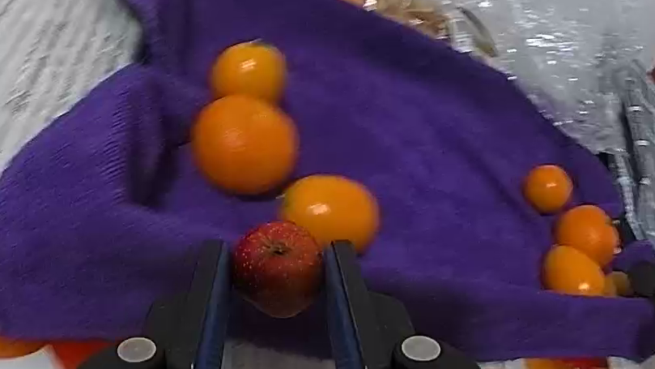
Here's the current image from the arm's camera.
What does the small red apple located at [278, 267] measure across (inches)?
~1 inch
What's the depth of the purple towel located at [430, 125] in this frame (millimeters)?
~306 millimeters
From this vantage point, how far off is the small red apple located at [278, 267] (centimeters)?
~11 centimeters
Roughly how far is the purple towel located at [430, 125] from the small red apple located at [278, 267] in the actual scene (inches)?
~9 inches
